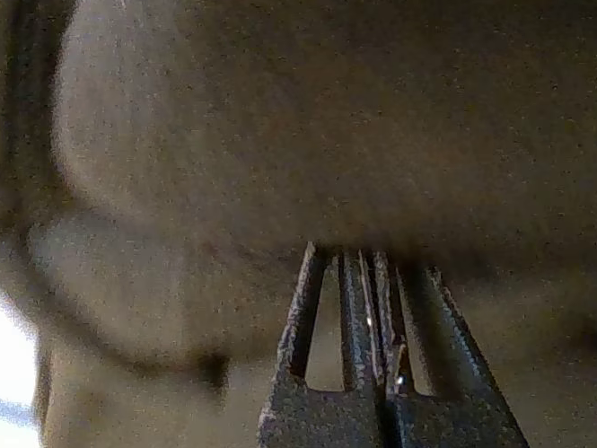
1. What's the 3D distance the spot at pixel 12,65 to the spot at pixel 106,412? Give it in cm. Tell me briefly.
Approximately 13.3 cm.
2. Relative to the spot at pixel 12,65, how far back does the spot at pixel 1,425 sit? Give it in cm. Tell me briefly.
The spot at pixel 1,425 sits 9.6 cm further back.
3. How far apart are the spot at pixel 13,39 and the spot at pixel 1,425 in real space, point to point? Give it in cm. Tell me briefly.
Close to 20.6 cm.
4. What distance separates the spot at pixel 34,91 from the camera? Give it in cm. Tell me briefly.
Looks like 20.9 cm.
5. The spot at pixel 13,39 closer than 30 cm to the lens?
yes
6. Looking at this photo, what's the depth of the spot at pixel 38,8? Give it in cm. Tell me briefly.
About 20.7 cm from the camera.
